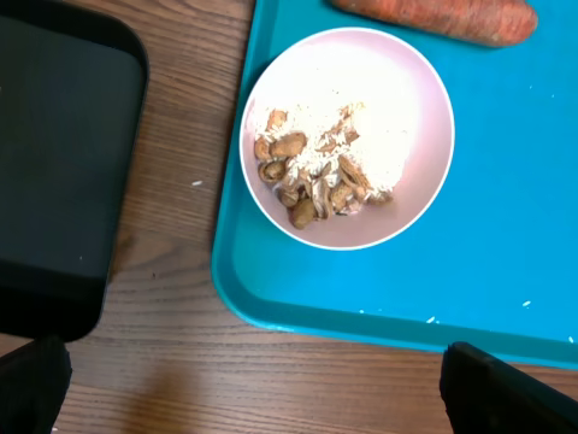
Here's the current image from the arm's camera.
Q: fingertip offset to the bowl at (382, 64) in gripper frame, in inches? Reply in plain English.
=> 3 inches right, 2 inches up and 6 inches forward in the gripper frame.
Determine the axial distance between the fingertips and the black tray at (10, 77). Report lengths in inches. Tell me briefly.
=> Roughly 7 inches ahead of the tips.
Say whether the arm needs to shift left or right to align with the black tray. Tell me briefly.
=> The black tray? left.
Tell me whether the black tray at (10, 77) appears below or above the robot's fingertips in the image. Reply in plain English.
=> The black tray at (10, 77) appears above the robot's fingertips in the image.
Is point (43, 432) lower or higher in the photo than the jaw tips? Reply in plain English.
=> In the photo, point (43, 432) appears lower than the jaw tips.
